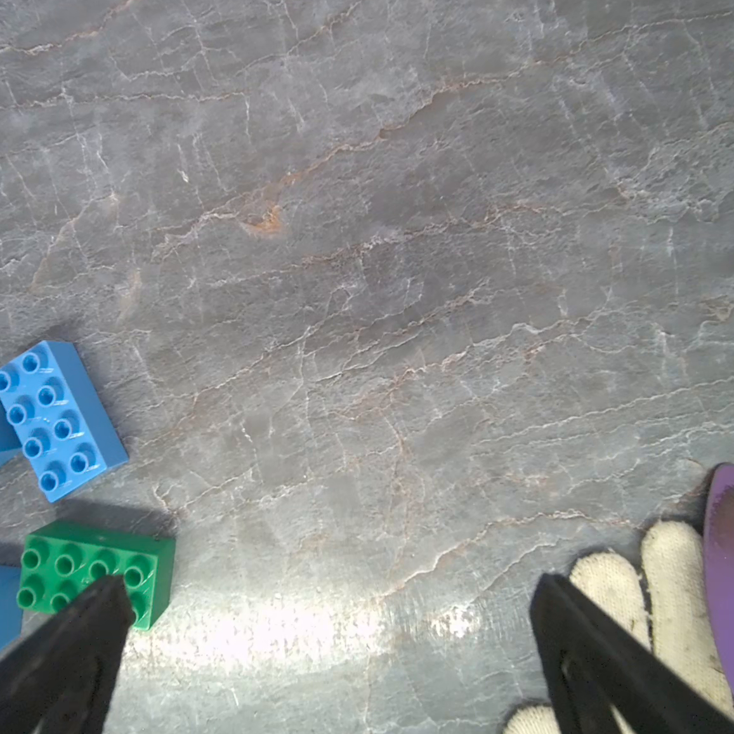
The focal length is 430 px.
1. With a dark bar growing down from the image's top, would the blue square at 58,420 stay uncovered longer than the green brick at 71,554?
No
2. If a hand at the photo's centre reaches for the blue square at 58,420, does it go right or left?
Left
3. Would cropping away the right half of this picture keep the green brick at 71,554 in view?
Yes
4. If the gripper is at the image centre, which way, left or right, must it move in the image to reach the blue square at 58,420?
Left
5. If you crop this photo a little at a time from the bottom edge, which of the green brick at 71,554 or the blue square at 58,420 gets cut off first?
The green brick
